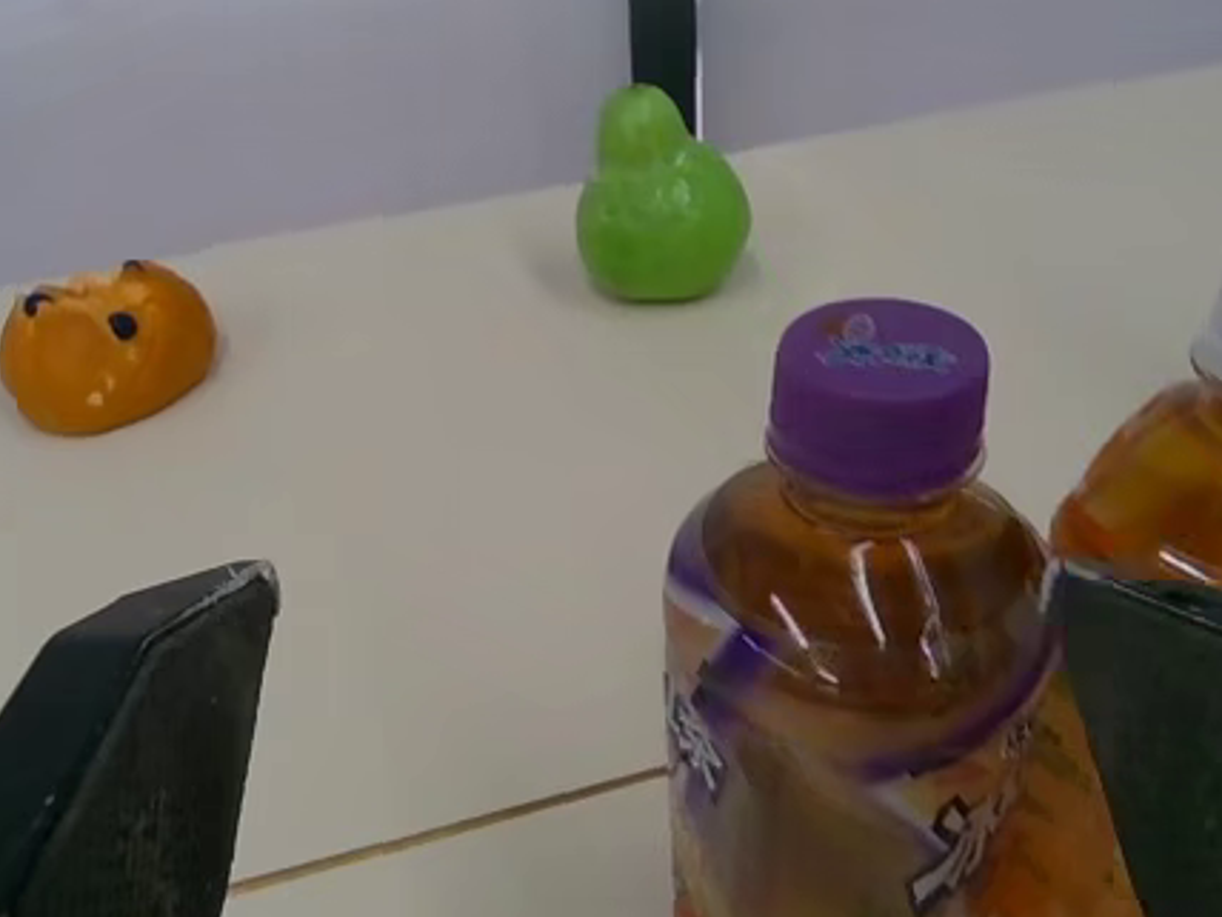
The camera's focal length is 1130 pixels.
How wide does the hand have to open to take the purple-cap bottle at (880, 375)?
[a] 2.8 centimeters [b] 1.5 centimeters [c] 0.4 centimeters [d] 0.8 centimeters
a
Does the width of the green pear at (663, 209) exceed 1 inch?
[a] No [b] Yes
b
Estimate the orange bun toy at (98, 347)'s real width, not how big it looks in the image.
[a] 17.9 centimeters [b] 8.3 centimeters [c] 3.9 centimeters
b
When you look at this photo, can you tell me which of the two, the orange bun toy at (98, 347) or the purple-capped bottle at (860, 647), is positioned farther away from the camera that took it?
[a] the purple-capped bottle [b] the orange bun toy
b
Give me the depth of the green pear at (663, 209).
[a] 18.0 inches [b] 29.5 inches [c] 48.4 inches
a
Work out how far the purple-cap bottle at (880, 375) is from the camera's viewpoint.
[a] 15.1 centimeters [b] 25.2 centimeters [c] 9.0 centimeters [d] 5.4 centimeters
a
